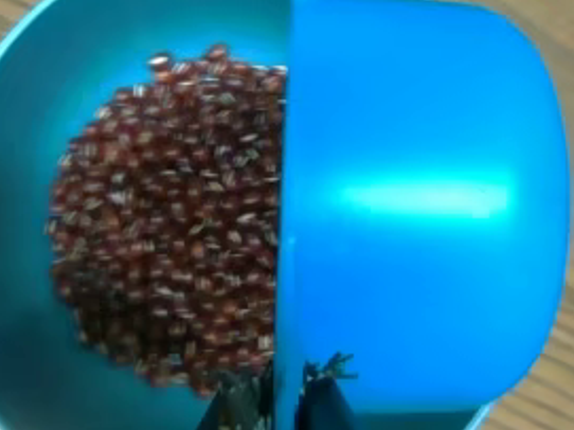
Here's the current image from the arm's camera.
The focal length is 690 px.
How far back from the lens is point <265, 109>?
24.2 centimetres.
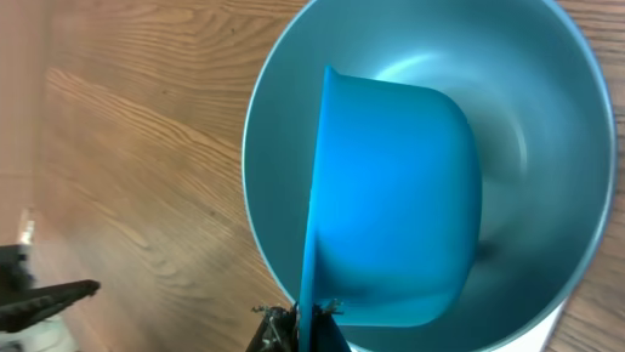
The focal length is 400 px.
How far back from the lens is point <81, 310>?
62.7 centimetres.
